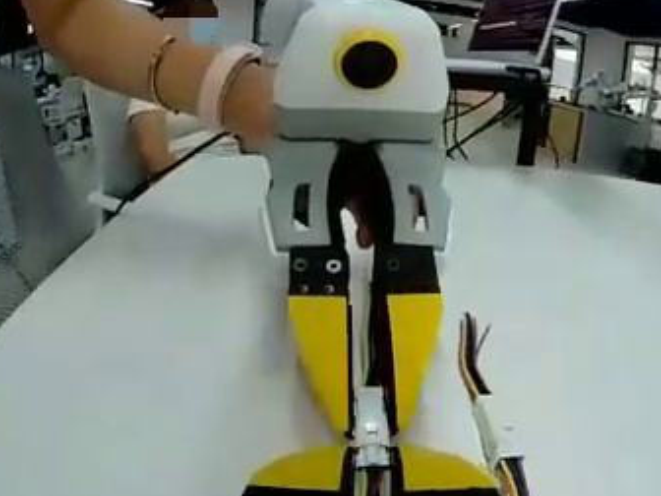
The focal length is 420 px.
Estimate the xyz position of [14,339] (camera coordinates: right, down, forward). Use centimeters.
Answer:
(-18.4, 5.0, 18.4)

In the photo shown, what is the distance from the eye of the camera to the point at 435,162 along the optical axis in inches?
7.17

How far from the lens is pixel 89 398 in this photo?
153 mm

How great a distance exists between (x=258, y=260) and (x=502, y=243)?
0.622ft

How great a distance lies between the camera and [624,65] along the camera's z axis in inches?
189.42

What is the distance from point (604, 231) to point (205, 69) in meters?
0.38

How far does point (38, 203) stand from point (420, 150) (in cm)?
28.9

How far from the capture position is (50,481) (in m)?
0.11

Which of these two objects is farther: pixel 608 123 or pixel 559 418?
pixel 608 123

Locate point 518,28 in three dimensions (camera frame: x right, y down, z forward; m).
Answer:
(0.295, -0.360, 0.553)

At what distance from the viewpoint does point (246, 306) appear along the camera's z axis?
0.23 m

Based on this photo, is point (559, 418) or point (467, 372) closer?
point (559, 418)

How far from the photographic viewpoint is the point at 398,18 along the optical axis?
5.61 inches

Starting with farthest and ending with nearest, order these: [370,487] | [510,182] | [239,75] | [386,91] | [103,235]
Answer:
[510,182] > [103,235] > [239,75] > [386,91] > [370,487]

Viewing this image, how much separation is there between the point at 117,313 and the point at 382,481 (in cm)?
17.5

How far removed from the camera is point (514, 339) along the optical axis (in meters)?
0.20

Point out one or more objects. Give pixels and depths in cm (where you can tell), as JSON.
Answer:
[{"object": "white connector", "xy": [370, 422], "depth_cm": 12.5}, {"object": "loose cable", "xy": [473, 369]}]

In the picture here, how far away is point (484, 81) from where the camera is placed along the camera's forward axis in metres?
0.54
